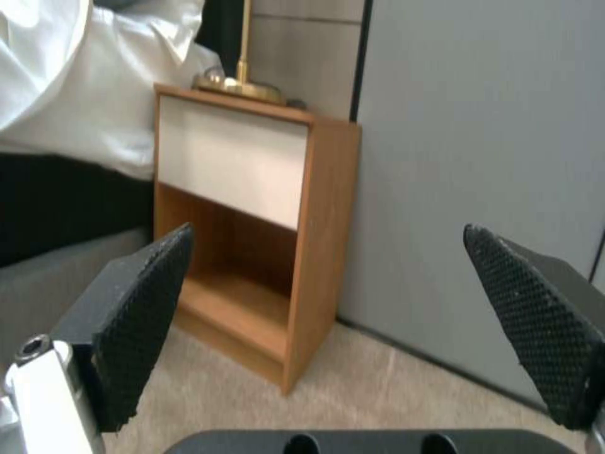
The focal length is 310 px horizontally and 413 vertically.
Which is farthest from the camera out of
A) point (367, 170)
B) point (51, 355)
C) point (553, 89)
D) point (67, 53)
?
point (367, 170)

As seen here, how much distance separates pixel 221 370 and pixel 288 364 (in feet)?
0.567

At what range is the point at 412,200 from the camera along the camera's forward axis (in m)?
0.808

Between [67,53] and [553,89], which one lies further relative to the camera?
[553,89]

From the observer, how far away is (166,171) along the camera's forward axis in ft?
2.371

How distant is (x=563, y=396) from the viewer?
0.247 ft

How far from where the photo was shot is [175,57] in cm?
71.0

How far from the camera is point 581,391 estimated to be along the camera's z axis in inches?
2.78

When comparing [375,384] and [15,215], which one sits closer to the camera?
[15,215]

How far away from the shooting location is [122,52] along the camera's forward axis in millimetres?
614

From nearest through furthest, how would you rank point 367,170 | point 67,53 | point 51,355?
point 51,355 → point 67,53 → point 367,170

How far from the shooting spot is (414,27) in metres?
0.730

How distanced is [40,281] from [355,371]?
2.324ft

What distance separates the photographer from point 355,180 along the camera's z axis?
86.4 centimetres

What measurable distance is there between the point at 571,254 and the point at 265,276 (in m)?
0.800

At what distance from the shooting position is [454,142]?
0.738 metres

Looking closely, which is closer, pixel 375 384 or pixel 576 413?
pixel 576 413

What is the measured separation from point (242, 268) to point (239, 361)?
0.964 ft

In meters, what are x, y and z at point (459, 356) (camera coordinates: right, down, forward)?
(0.436, 0.263, 0.828)

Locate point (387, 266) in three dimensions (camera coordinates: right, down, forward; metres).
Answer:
(0.248, 0.081, 0.870)

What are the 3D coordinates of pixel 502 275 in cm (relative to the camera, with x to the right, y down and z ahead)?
(6.4, 1.1, 9.6)

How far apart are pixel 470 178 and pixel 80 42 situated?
801 mm

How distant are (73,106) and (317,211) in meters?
0.471
